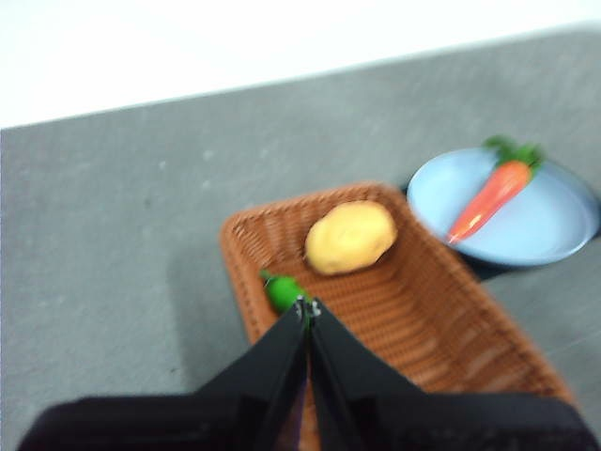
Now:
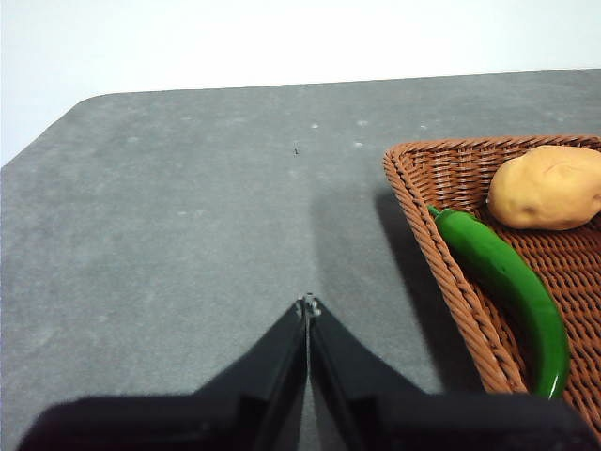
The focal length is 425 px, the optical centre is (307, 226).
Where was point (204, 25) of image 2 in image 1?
[22, 62]
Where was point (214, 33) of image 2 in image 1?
[36, 67]
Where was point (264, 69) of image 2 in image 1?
[100, 95]
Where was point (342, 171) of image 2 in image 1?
[193, 221]
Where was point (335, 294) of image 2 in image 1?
[195, 366]
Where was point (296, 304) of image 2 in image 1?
on the gripper
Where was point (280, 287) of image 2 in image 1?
[147, 369]
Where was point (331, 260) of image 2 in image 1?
[189, 330]
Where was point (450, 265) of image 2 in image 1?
hidden
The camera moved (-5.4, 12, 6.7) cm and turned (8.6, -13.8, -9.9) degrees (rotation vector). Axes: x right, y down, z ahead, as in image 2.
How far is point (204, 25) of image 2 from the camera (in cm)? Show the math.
Match in image 1: (22, 62)
Lens distortion: small
With the camera's turn undone = (22, 62) rotated by (-8.6, 13.8, 9.9) degrees = (182, 114)
Disparity in y = 114 - 25 = 89 px
Pixels from centre = 114 - 226 = -112 px
Depth = (focal length * move down - pixels from centre * move ahead) / disparity = (425 * 12 - (-112) * 6.7) / 89 = (5100 - (-750.4)) / 89 = 5850.4 / 89 = 65.7 cm
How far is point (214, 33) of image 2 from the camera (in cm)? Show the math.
Match in image 1: (36, 67)
Lens distortion: small
With the camera's turn undone = (36, 67) rotated by (-8.6, 13.8, 9.9) degrees = (192, 119)
Disparity in y = 119 - 33 = 86 px
Pixels from centre = 119 - 226 = -107 px
Depth = (focal length * move down - pixels from centre * move ahead) / disparity = (425 * 12 - (-107) * 6.7) / 86 = (5100 - (-716.9)) / 86 = 5816.9 / 86 = 67.6 cm
